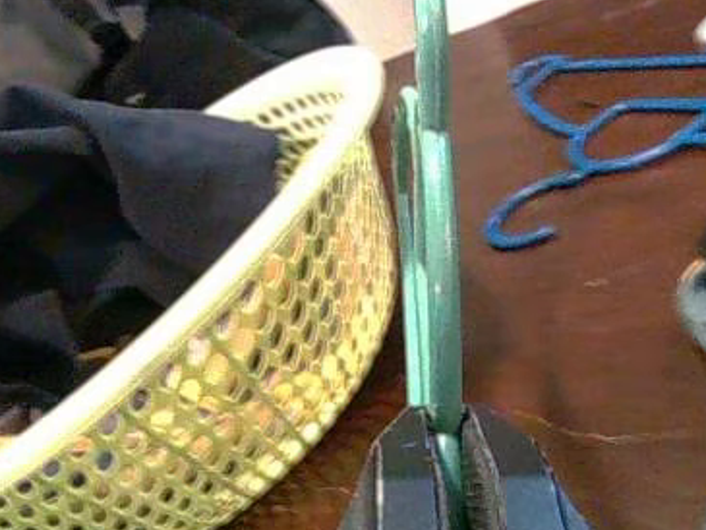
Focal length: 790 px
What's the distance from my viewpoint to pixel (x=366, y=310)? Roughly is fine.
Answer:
0.30 meters
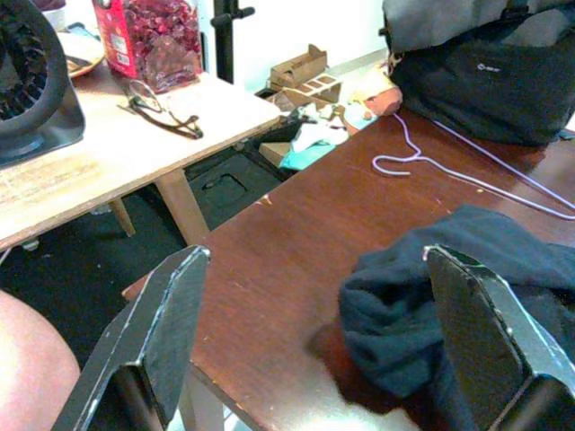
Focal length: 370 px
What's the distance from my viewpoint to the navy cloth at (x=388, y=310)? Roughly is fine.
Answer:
0.25 meters
